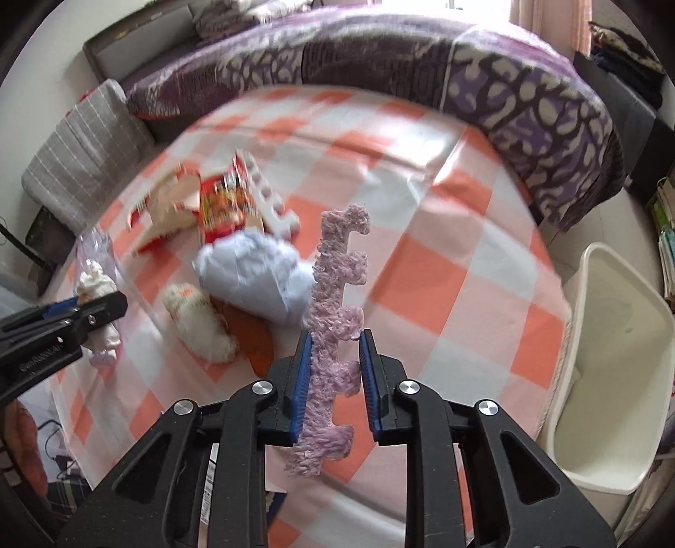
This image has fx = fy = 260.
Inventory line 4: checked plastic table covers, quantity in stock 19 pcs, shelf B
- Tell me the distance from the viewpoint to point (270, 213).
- 214mm
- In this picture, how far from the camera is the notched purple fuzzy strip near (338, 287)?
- 126mm
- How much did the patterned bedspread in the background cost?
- I can't tell what the bedspread cost from a photo.
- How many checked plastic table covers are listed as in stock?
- The inventory lists 19 pcs in stock.
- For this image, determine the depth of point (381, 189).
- 213mm
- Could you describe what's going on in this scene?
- A black gripper with blue pads is around a fuzzy pinkish-purple strip with a notched edge, above a table with an orange and white checked cover. Packaging, a pale bundle and other small items sit on the left side of the table, and a second gripper reaches in from the left edge. A bed with a purple patterned cover is behind the table, and an off-white bin stands on the right.
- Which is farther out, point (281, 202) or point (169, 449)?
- Point (281, 202)
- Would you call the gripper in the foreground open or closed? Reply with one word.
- Closed
